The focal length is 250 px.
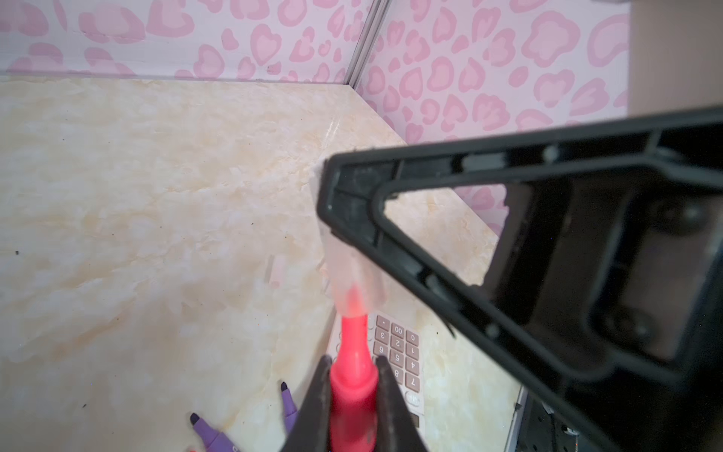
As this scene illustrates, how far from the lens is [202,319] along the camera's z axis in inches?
9.92

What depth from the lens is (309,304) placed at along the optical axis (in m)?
0.307

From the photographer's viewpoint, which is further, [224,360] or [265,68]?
[265,68]

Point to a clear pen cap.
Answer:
(351, 270)

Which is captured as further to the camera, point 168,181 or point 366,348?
point 168,181

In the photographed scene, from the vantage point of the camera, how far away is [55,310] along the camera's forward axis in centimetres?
21.1

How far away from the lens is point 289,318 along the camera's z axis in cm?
28.8

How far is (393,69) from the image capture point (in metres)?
0.702

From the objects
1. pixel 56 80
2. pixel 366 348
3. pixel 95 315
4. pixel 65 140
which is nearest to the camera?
pixel 366 348

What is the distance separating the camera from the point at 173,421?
20.3cm

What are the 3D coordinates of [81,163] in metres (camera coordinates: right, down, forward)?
(-0.311, -0.067, 0.291)

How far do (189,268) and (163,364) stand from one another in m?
0.088

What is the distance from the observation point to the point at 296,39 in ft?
1.899

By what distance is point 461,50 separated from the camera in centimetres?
58.8

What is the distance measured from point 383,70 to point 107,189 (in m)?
0.682

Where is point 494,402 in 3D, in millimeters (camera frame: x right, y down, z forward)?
(190, 219, 336)

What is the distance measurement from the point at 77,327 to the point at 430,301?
298 mm

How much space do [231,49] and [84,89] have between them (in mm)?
251
